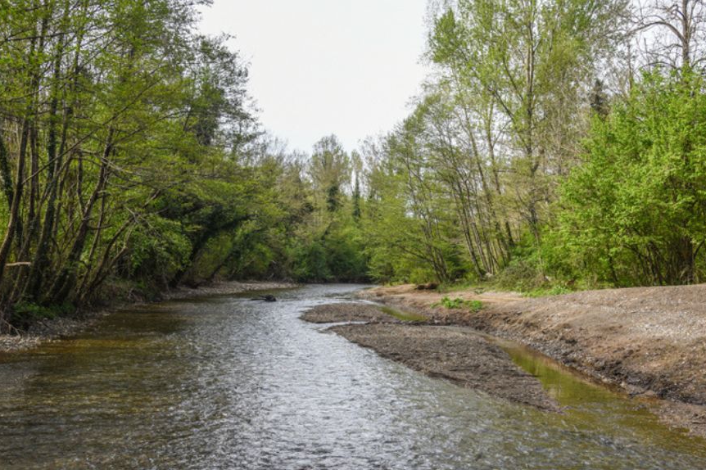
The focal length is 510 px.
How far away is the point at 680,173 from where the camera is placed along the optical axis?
644 inches

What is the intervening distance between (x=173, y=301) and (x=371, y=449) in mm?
25393

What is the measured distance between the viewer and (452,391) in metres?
8.97

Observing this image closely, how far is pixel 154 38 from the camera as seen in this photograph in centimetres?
1635

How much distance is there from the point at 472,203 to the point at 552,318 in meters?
18.8

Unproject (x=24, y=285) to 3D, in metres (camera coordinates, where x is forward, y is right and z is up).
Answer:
(15.43, -9.59, -1.50)

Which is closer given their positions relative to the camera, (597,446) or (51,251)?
(597,446)

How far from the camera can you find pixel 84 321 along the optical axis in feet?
59.7

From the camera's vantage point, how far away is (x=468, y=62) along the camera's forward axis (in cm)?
3010

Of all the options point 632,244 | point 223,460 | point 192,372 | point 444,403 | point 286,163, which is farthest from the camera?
point 286,163

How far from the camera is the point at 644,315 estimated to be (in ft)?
39.6

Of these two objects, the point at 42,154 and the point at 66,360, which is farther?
the point at 42,154

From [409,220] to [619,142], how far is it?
795 inches

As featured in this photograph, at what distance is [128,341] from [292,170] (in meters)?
39.1

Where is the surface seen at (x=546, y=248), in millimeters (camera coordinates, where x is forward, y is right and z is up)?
(22919, 8963, -634)

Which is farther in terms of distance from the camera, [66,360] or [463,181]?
[463,181]

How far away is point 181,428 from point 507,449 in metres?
4.22

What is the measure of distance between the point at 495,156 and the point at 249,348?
22000 millimetres

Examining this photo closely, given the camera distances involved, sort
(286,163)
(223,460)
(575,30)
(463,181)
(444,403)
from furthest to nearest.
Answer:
(286,163) → (463,181) → (575,30) → (444,403) → (223,460)

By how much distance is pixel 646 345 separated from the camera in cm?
1033

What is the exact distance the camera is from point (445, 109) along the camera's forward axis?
1266 inches

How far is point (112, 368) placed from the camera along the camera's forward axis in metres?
10.4

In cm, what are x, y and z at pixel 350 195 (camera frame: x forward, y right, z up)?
(6984, -27, 534)
